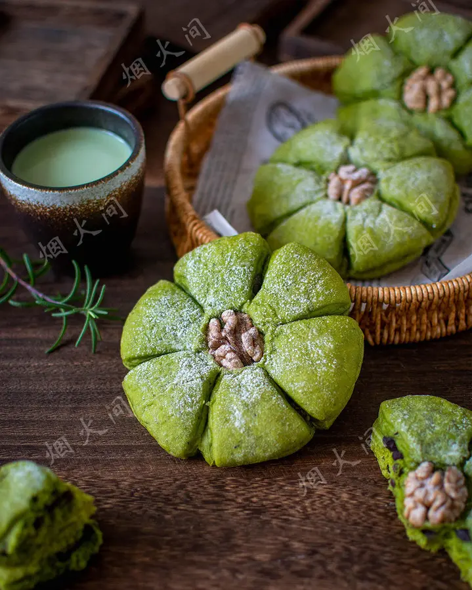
Operator: Kindly provide the distance between the surface at (284, 196) and the green flower-shaped bread seen at (241, 353). Use cm.
Robot: approx. 11 cm
Operator: Which of these is closer to the viewer: the surface at (284, 196) or the surface at (275, 419)?
Robot: the surface at (275, 419)
Operator: Let me know the depth of the green flower-shaped bread seen at (241, 353). Use cm.
Robot: approx. 42 cm
